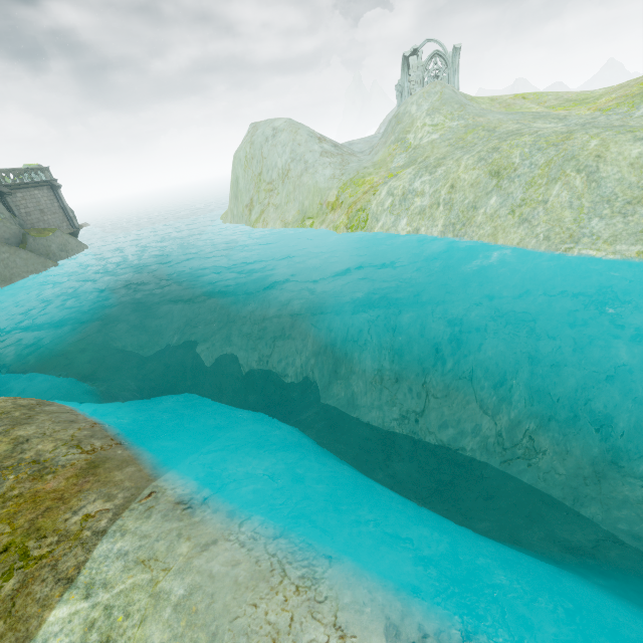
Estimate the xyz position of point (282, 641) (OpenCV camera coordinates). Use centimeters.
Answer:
(-44, 364, 366)

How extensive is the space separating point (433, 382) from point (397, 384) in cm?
158

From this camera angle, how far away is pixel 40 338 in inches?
918

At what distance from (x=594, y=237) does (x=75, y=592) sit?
16694 millimetres

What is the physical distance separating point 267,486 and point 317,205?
73.6 feet

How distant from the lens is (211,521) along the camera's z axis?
522cm

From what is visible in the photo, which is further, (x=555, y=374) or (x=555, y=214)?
(x=555, y=214)

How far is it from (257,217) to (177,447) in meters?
25.4

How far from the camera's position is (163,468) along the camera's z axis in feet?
21.3

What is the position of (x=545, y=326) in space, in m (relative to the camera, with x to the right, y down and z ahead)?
(7.90, 0.16, 11.36)

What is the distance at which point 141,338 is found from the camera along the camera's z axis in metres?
28.7

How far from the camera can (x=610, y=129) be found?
13.7m

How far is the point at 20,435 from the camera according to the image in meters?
6.88

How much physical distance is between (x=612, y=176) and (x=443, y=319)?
8330mm

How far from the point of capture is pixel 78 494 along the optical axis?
561 cm

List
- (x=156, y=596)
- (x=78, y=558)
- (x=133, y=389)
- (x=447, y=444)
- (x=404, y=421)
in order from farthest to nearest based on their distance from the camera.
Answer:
1. (x=133, y=389)
2. (x=404, y=421)
3. (x=447, y=444)
4. (x=78, y=558)
5. (x=156, y=596)

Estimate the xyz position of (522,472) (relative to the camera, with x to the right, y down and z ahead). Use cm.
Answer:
(667, 501, 1065)

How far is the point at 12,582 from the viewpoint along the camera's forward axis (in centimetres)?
440

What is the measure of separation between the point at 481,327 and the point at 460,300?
1728 millimetres

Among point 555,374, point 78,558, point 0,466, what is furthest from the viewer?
point 555,374

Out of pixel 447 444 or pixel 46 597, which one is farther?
pixel 447 444

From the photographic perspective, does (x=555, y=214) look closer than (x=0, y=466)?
No

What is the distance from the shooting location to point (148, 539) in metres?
4.90
